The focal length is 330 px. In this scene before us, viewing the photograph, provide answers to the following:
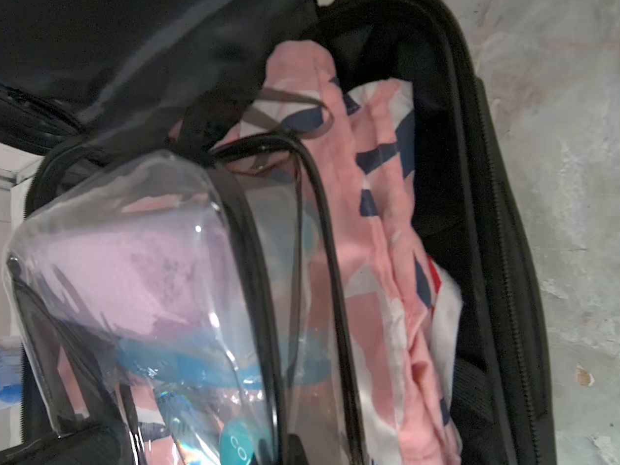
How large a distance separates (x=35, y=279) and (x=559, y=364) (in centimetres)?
29.6

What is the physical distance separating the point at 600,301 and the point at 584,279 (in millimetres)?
15

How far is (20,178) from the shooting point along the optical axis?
1.936 feet

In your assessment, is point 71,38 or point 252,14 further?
point 71,38

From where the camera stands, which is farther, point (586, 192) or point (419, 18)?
point (586, 192)

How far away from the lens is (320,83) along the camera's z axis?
191 millimetres

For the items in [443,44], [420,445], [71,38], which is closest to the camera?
[420,445]

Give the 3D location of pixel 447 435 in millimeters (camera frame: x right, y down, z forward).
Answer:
(68, 96, 169)

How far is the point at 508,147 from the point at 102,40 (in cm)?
29.6

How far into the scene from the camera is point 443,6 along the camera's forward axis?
0.577ft

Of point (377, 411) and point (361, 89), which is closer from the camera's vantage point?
point (377, 411)

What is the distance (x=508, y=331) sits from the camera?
0.15 meters

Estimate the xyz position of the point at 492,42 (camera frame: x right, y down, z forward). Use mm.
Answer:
(125, -123, 266)

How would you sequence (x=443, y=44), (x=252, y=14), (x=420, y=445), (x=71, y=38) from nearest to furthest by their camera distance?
(x=420, y=445) → (x=443, y=44) → (x=252, y=14) → (x=71, y=38)

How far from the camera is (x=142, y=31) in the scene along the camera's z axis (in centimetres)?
23.5

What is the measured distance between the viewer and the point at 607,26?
0.792ft

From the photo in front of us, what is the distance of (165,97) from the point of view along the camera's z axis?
247 mm

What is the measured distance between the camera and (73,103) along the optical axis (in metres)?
0.29

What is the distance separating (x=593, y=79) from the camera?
240 mm

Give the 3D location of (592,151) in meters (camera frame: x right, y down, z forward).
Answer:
(0.171, -0.045, 0.235)

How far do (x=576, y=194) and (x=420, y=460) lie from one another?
18.4 cm

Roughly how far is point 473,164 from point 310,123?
3.17 inches

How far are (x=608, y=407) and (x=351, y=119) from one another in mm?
219
